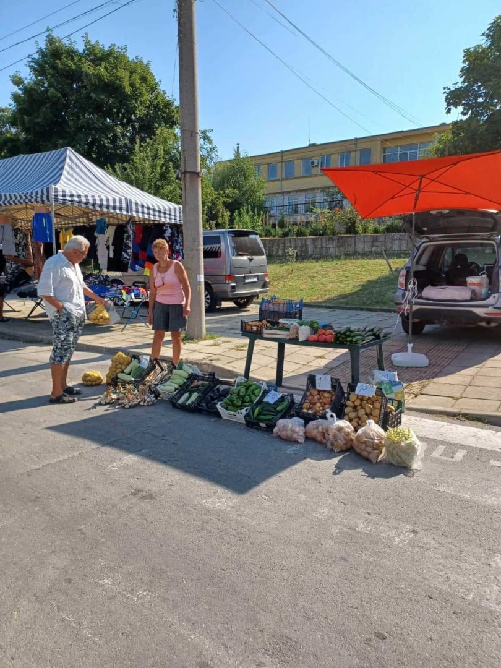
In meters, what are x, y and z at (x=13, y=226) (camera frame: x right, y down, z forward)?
(-6.63, -3.00, 13.40)

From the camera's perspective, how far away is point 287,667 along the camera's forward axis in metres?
2.01

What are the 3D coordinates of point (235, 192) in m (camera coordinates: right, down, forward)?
(-1.01, -9.48, 32.03)

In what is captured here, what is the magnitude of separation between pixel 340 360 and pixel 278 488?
13.3ft

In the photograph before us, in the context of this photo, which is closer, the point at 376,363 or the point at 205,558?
the point at 205,558

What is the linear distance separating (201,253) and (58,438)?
181 inches

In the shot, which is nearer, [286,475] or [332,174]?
[286,475]

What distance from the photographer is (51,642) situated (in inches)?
84.6

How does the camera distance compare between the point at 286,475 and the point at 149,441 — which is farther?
the point at 149,441

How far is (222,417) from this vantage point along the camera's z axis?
16.5 feet

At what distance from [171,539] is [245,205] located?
31708 mm

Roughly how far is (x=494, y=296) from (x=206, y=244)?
22.5ft

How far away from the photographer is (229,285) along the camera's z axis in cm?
1166

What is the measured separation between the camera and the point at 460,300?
7.44m

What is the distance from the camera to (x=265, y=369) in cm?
690

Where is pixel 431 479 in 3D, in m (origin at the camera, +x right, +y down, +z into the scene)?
(1.40, 1.12, 3.71)

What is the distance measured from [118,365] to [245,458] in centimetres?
277

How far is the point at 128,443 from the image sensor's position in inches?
173

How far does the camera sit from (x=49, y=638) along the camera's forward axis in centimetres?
217

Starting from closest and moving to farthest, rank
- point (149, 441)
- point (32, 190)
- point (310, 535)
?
point (310, 535) < point (149, 441) < point (32, 190)

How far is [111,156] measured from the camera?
80.2ft

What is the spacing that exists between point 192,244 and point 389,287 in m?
7.01

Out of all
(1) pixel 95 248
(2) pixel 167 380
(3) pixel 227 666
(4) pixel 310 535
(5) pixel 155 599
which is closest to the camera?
(3) pixel 227 666
